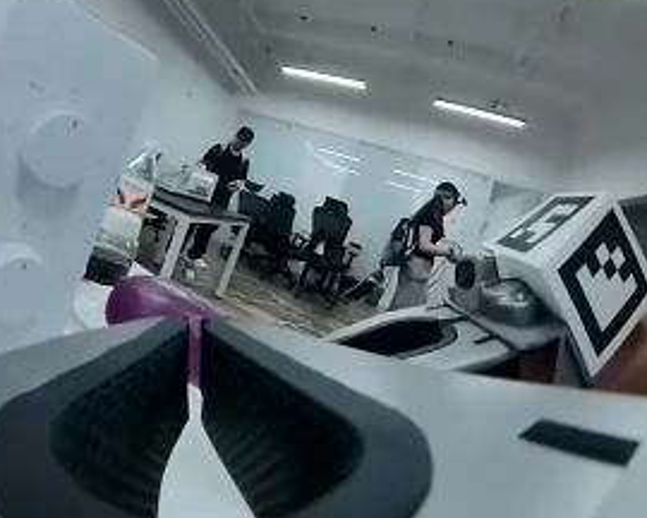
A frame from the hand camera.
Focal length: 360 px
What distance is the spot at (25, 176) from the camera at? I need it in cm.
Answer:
Around 13 cm.
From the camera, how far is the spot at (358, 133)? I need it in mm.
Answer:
It's 5598 mm away.
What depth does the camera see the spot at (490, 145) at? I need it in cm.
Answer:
It's roughly 562 cm from the lens.
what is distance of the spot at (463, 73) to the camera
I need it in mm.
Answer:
Looks like 4955 mm.
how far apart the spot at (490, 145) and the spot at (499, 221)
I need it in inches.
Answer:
46 in
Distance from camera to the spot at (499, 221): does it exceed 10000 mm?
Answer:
no
